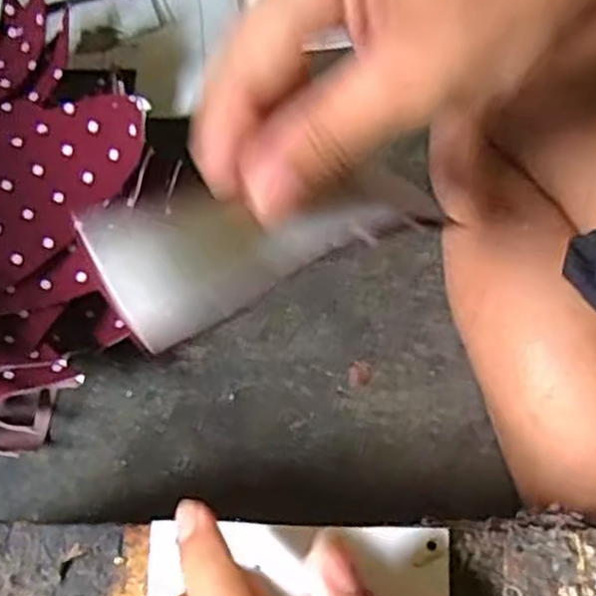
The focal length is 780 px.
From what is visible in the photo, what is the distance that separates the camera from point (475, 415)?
1.523 feet

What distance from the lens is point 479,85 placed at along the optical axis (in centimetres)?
24.0

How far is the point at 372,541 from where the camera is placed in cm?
26.2

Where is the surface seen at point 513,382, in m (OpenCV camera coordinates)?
(0.103, 0.042, 0.384)

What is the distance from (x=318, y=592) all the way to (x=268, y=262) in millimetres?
108

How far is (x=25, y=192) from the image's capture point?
1.327 feet

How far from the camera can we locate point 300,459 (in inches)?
17.57

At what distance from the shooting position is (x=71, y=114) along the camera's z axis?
0.41 meters

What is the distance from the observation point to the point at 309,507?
43.5 cm

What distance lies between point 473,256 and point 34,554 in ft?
0.83

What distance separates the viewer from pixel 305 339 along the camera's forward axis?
0.48 m

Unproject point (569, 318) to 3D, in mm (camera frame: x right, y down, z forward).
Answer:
(125, 12, 378)

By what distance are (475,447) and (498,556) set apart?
7.78 inches

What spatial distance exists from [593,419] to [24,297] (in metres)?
0.28

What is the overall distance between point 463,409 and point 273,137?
266 mm

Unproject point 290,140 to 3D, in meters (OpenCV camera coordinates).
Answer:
(-0.003, -0.047, 0.252)

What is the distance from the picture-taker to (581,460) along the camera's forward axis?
0.37 meters

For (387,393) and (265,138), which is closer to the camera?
(265,138)

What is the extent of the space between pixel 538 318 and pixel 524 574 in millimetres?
150

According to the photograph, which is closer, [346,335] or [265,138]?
[265,138]
